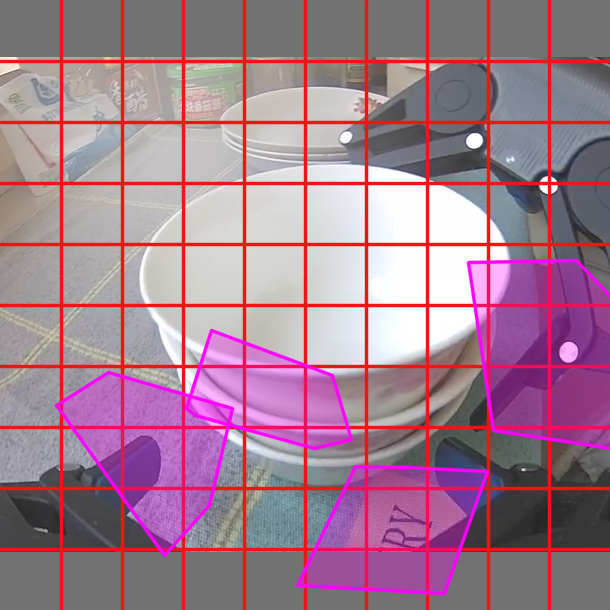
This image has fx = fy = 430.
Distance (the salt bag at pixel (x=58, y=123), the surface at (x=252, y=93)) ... 26.1 cm
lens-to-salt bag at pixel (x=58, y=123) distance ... 37.3 cm
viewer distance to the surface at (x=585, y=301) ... 12.4 cm
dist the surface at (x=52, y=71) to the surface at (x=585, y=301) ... 60.2 cm
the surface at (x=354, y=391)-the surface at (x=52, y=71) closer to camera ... The surface at (x=354, y=391)
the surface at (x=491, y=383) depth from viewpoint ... 19.4 cm
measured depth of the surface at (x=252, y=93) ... 52.6 cm
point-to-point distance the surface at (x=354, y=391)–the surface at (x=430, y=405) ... 2.4 cm
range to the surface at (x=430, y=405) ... 10.0 cm
